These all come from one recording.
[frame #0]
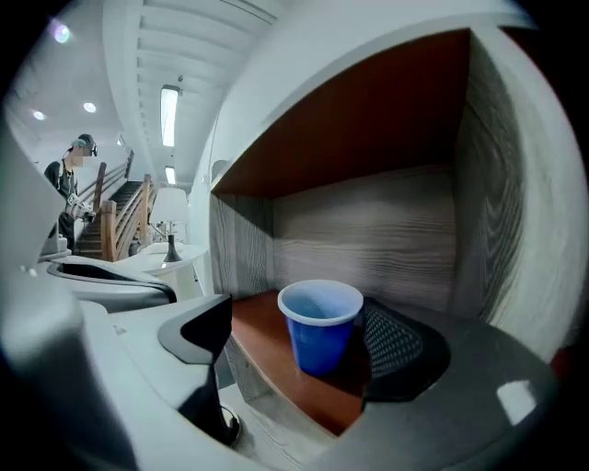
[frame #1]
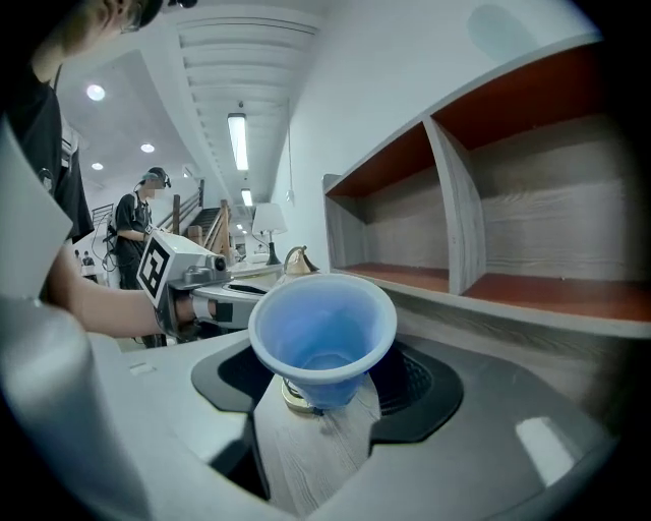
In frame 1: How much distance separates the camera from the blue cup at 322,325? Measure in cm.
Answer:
10.3 centimetres
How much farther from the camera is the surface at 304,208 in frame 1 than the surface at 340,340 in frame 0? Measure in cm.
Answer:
95.9 centimetres
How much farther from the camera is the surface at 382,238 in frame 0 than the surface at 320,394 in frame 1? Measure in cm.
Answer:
8.0 centimetres
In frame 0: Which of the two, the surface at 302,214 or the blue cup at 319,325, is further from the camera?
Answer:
the surface at 302,214
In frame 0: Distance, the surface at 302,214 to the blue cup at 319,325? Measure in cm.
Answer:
18.2 centimetres
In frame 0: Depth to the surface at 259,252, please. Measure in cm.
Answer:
28.3 centimetres
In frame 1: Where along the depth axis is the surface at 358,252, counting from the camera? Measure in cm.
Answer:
44.7 centimetres
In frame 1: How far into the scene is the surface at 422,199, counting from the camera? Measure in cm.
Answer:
27.6 centimetres
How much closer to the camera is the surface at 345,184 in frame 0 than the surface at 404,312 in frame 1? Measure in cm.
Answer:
17.1 centimetres
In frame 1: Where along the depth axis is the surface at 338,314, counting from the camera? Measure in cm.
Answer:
10.1 centimetres
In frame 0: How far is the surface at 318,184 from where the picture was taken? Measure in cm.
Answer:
19.8 centimetres
